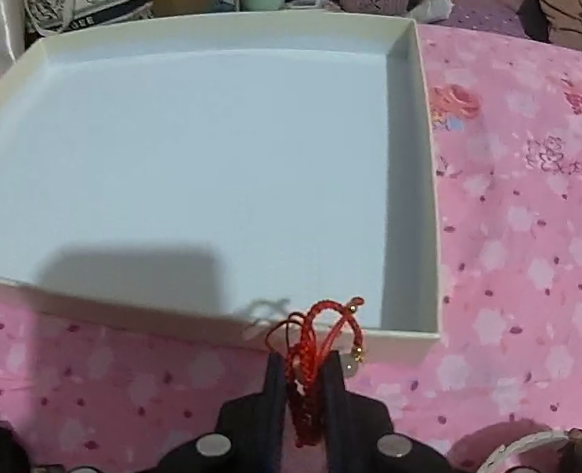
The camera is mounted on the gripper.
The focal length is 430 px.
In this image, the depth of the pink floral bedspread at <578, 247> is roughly 19 centimeters.
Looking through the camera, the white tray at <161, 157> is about 25 centimeters away.
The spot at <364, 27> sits 29 centimeters from the camera.
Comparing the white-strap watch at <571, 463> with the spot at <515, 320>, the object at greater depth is the spot at <515, 320>.
